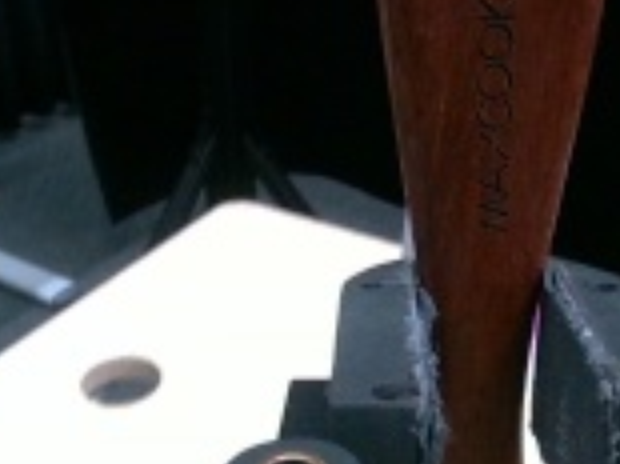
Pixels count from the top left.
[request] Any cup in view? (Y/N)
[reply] N
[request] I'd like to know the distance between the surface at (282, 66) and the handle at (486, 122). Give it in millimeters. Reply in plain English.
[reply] The handle at (486, 122) lies at a distance from the surface at (282, 66) of about 1695 mm.
